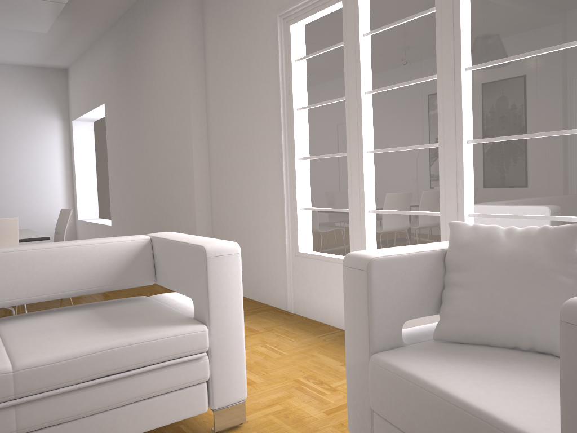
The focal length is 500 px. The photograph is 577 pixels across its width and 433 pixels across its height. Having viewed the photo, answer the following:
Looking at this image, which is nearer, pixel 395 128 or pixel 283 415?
pixel 283 415

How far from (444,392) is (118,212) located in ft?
22.6

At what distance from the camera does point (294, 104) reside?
4.08 m

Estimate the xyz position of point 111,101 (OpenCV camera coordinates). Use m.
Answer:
(-2.68, -1.58, 7.56)

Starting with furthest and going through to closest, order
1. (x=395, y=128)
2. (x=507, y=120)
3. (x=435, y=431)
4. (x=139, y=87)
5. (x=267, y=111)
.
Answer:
(x=139, y=87)
(x=267, y=111)
(x=395, y=128)
(x=507, y=120)
(x=435, y=431)

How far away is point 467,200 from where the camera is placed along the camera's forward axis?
9.25ft

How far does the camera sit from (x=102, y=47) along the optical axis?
25.5 ft

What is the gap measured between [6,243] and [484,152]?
341 centimetres

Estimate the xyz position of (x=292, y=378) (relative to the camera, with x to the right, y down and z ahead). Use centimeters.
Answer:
(2, 98, 283)

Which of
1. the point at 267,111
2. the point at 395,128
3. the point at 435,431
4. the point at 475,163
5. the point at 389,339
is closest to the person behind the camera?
the point at 435,431

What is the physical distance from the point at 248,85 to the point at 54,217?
22.5ft

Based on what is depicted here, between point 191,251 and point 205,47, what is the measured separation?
11.8 ft

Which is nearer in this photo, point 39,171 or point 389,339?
point 389,339

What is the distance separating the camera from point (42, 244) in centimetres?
242

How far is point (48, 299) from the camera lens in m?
2.37

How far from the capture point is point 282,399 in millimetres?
2566

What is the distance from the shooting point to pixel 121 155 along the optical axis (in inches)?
287

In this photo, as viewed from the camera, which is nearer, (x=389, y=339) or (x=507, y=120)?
(x=389, y=339)

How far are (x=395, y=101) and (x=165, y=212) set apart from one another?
360cm

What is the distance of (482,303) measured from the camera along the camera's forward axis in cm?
176

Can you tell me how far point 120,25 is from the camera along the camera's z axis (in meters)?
6.98

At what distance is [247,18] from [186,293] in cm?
308

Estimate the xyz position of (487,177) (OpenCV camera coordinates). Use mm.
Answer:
(1086, -156, 2723)
